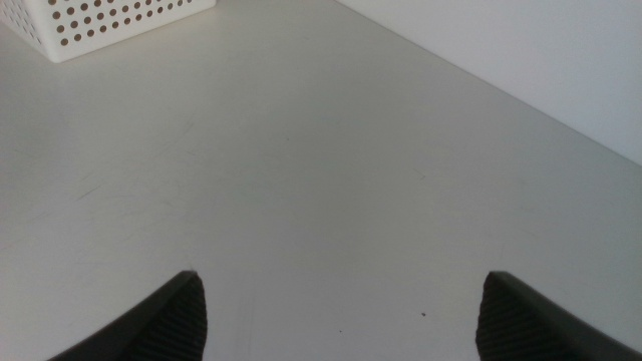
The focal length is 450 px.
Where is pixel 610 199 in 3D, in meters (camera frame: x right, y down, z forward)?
(0.304, 0.021, 0.479)

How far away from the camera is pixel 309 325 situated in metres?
0.347

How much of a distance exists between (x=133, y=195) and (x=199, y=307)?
1.070ft

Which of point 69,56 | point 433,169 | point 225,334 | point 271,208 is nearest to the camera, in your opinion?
point 225,334

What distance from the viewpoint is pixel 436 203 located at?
447mm

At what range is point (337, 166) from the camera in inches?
18.13

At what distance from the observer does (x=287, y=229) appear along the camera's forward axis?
0.404 metres

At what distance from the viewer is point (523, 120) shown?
54.7cm

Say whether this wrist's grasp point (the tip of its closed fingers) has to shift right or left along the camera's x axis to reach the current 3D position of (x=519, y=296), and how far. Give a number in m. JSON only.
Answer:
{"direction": "right", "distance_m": 0.037}

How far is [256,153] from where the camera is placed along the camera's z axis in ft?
1.513

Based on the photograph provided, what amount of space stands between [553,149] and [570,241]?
129 millimetres

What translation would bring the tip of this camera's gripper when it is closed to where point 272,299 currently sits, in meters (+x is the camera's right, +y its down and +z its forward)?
(-0.045, 0.063, 0.238)

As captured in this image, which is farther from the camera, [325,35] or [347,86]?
[325,35]

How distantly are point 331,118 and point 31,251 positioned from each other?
0.308m

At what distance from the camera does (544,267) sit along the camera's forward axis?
41.0 cm

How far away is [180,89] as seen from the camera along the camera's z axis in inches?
20.24

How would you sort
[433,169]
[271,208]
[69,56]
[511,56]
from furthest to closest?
1. [511,56]
2. [69,56]
3. [433,169]
4. [271,208]

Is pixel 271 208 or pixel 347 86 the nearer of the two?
pixel 271 208

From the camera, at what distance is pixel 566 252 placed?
16.70 inches

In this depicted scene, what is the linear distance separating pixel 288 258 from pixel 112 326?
302mm

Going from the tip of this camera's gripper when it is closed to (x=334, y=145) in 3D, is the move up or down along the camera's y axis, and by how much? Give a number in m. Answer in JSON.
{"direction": "up", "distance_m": 0.067}

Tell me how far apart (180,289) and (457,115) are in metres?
0.488

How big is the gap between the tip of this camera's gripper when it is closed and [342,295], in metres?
0.257

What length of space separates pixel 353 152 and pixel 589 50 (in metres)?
0.302

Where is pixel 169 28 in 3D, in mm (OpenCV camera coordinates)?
(-198, -197, 595)

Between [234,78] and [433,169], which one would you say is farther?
[234,78]

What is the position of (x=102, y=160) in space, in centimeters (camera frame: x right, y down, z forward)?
(-20.6, -1.7, 43.0)
